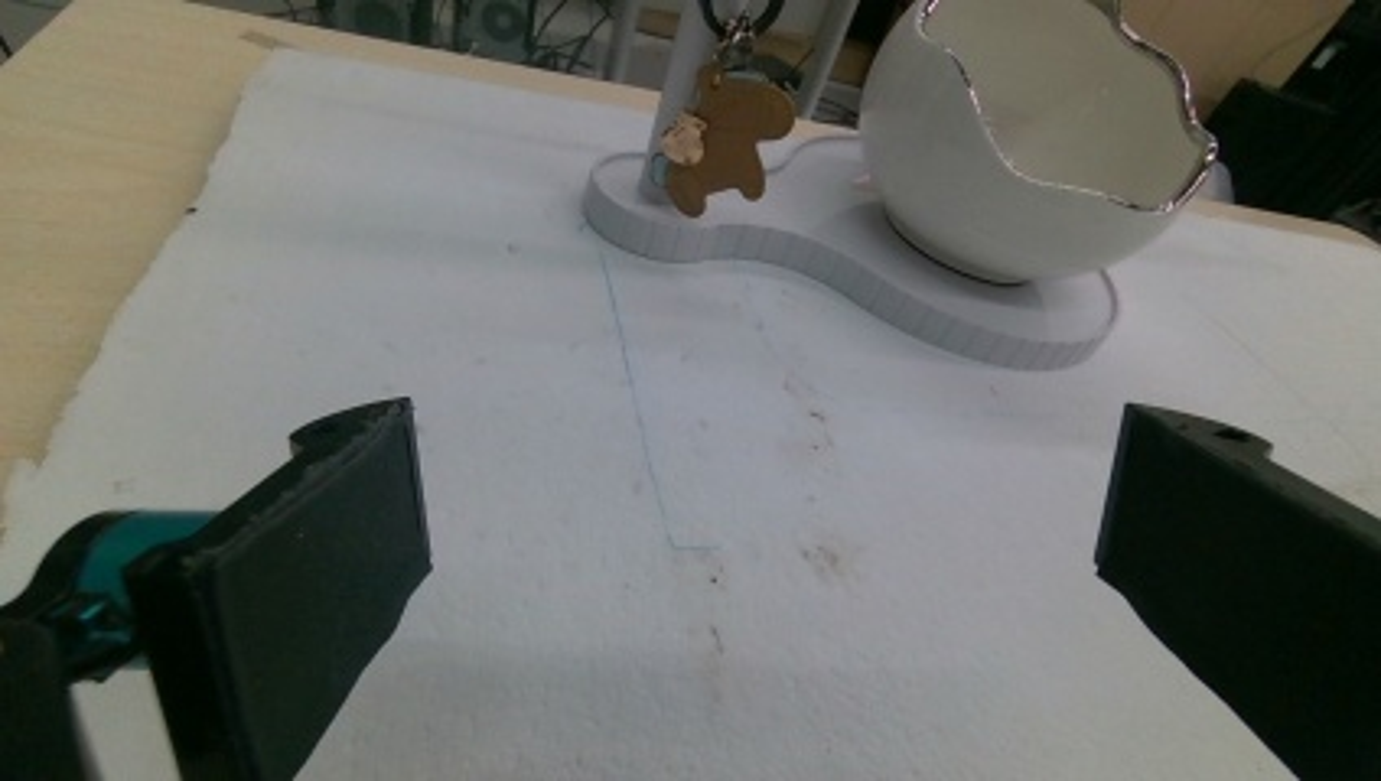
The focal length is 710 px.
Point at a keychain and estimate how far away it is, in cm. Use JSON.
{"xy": [740, 115], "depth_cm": 23.7}
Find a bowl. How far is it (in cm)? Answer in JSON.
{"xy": [1043, 151], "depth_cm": 33.4}
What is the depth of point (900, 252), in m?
0.300
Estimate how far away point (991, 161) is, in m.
0.247
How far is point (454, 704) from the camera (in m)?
0.141
